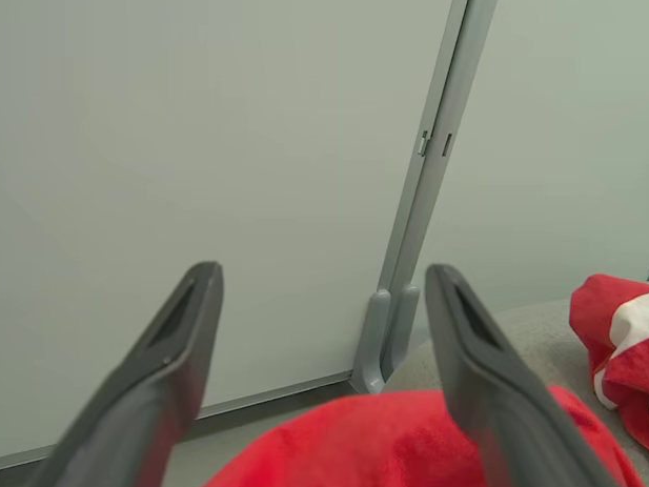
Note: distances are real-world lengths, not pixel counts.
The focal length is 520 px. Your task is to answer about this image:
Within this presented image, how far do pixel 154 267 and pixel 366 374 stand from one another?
440 millimetres

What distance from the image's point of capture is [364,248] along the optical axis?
30.90 inches

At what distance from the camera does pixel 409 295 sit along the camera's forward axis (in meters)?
0.88

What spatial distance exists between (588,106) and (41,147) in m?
0.88

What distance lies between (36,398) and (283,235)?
360 mm

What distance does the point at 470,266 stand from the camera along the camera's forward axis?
0.95m

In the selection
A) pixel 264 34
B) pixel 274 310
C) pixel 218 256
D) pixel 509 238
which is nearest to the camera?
pixel 264 34

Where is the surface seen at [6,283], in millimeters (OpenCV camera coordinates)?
(-326, 40, 518)

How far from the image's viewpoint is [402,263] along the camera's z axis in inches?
33.50

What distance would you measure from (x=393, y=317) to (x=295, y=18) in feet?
1.70

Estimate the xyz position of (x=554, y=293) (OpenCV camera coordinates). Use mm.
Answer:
(526, 112, 1170)

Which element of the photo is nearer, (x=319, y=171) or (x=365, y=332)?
(x=319, y=171)

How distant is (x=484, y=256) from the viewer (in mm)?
961

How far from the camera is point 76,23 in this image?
0.45m

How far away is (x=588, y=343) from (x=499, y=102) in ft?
1.51

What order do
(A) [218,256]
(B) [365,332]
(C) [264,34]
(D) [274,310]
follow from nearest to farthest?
1. (C) [264,34]
2. (A) [218,256]
3. (D) [274,310]
4. (B) [365,332]

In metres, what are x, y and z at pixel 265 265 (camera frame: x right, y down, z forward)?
(-0.076, 0.028, 0.695)

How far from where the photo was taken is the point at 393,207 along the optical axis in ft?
2.57

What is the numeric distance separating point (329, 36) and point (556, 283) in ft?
2.71

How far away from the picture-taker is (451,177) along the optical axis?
82.1cm

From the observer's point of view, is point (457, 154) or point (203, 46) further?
point (457, 154)

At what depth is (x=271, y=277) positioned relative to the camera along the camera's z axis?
0.71 meters

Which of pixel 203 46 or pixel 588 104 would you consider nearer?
pixel 203 46
